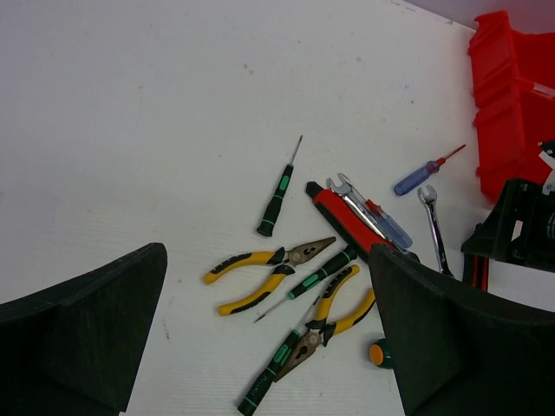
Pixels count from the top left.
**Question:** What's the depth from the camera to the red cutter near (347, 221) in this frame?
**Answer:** about 0.417 m

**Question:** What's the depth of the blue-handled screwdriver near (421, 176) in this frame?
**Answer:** about 0.478 m

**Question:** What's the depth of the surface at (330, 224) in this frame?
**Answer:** about 0.428 m

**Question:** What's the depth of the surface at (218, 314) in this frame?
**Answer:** about 0.359 m

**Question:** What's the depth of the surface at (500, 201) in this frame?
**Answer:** about 0.418 m

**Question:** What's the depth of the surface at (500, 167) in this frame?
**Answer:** about 0.491 m

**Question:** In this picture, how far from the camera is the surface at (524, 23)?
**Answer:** about 0.601 m

